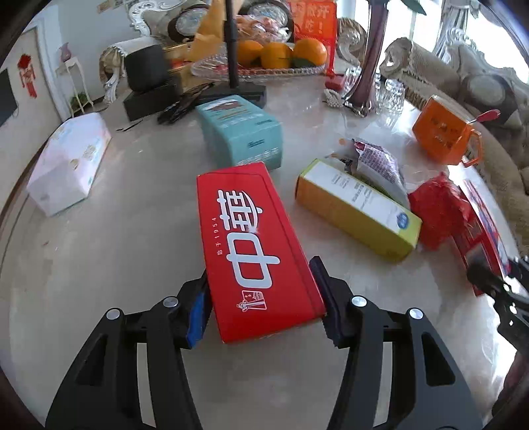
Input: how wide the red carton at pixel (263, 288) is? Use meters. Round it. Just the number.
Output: 0.04
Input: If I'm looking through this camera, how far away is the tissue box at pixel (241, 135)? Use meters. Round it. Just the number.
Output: 0.13
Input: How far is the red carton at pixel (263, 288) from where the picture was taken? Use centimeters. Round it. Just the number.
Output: 8
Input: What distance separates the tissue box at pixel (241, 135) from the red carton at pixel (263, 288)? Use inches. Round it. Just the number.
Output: 4
